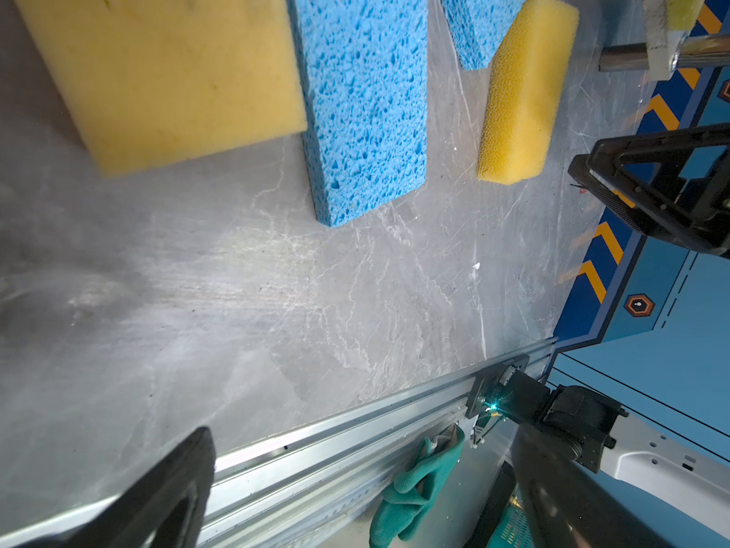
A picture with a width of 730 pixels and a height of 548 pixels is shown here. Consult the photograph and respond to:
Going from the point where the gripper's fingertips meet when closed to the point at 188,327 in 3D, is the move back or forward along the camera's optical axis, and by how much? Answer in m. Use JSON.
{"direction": "forward", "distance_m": 0.044}

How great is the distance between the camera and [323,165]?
5.51 inches

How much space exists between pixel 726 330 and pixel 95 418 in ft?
2.819

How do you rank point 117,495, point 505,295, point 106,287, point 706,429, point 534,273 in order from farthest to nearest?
point 706,429 → point 534,273 → point 505,295 → point 117,495 → point 106,287

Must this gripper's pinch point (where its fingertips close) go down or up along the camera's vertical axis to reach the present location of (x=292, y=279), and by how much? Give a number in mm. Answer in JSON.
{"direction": "up", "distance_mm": 47}

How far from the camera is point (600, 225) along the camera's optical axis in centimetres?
67.3

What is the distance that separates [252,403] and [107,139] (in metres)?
0.141

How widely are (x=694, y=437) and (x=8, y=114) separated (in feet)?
2.979

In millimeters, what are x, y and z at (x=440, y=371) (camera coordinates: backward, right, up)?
(-340, 83, -100)

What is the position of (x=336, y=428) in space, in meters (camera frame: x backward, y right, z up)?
(-0.246, -0.023, -0.114)

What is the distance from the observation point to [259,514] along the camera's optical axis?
21.8 centimetres

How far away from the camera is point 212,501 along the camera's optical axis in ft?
0.609

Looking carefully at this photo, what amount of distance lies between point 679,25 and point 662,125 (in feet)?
1.633

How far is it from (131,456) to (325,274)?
121 mm

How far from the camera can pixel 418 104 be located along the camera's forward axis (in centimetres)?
16.6

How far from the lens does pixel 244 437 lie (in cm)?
18.3

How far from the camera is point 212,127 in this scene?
10.0 cm

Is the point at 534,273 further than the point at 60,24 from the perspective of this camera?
Yes

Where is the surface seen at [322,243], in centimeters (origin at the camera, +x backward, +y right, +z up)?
(-17.3, -2.4, 1.6)

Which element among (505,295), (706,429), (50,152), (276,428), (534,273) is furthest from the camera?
(706,429)

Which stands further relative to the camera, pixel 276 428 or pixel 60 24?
pixel 276 428

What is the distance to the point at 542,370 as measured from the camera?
0.707m

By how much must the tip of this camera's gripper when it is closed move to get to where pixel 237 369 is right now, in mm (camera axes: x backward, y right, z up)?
(-68, -67, 2)

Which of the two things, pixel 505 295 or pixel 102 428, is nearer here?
pixel 102 428

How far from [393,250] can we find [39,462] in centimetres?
19.4

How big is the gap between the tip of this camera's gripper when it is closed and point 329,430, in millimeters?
162

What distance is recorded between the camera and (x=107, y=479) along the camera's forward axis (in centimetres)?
13.8
